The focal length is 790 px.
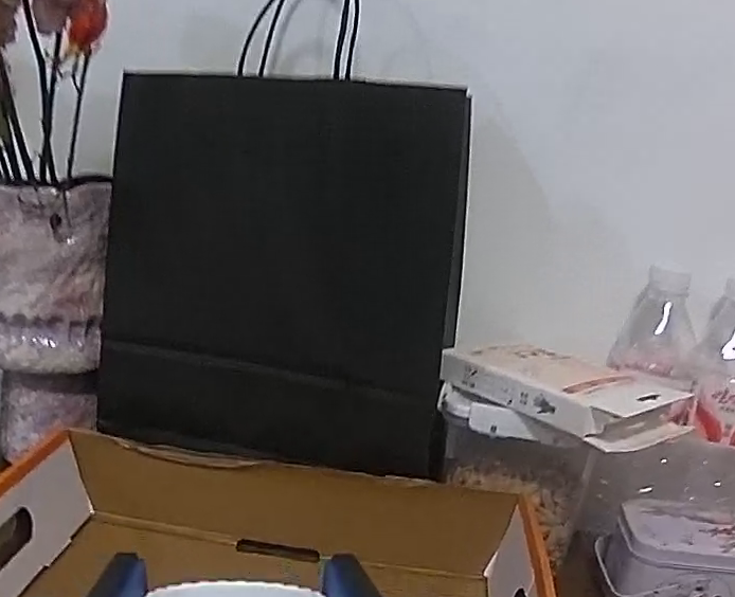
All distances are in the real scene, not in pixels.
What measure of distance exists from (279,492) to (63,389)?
0.666 feet

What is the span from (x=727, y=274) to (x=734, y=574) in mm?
223

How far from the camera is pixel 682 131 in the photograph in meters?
0.556

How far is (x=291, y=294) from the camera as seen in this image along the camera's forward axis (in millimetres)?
526

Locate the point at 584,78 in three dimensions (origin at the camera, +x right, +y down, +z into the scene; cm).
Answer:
(16.7, -16.7, 56.7)

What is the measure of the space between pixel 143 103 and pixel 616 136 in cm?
34.7

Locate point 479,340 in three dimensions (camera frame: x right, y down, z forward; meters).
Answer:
(0.089, 0.032, 0.620)

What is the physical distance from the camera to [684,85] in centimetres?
55.0

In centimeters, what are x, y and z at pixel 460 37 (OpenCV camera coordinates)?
(7.6, -20.0, 58.2)

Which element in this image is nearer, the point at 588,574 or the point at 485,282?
the point at 588,574

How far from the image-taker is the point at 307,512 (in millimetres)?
521

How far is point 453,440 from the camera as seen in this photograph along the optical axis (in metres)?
0.531

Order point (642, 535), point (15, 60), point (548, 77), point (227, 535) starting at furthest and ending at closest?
point (15, 60), point (548, 77), point (227, 535), point (642, 535)

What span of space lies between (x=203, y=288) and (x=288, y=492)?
0.502 feet

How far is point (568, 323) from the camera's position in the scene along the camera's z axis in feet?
1.975

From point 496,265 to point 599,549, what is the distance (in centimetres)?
22.8

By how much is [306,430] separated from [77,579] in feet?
0.608

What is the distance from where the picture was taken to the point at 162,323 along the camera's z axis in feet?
1.812

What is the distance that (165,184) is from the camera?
537 mm

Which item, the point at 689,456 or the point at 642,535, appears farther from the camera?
the point at 689,456

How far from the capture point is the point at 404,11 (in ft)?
1.924

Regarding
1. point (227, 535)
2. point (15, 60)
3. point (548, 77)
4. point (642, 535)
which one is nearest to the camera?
point (642, 535)

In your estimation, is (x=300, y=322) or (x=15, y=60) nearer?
(x=300, y=322)
